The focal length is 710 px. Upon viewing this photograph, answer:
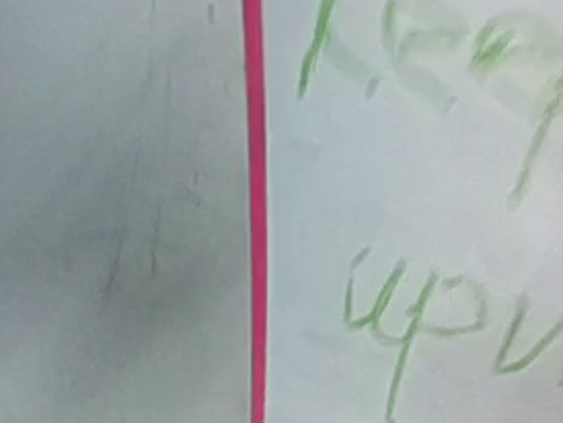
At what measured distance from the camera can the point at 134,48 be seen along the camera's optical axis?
492 mm

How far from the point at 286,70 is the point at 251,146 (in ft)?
0.102

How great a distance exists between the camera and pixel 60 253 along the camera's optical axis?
438mm

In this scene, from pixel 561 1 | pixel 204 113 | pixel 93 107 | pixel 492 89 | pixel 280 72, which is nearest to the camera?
pixel 561 1

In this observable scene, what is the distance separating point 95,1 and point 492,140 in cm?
42.7

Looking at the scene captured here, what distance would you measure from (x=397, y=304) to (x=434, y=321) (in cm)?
1.3

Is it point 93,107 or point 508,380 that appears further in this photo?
point 93,107

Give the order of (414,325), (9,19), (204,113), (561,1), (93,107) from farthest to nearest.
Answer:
1. (9,19)
2. (93,107)
3. (204,113)
4. (414,325)
5. (561,1)

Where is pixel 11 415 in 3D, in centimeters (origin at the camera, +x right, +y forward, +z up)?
(-16.3, 40.0, -12.8)

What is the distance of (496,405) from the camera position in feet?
0.723

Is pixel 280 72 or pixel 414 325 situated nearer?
pixel 280 72

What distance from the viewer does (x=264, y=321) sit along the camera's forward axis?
10.27 inches

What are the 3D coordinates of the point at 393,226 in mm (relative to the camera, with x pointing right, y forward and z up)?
(33, 209, -5)

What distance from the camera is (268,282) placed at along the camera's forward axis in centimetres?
24.9

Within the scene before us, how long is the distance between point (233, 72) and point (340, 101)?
0.266m

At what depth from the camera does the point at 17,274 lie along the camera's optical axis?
0.443 metres

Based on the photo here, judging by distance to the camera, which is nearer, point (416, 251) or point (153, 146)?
point (416, 251)

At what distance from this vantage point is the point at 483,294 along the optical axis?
20.3 centimetres

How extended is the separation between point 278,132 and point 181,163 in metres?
0.232

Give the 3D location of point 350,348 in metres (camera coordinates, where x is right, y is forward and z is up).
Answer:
(0.025, 0.244, -0.047)

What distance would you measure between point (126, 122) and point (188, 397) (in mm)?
193

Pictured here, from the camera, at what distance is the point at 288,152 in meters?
0.216

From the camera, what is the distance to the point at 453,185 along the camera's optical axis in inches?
7.52
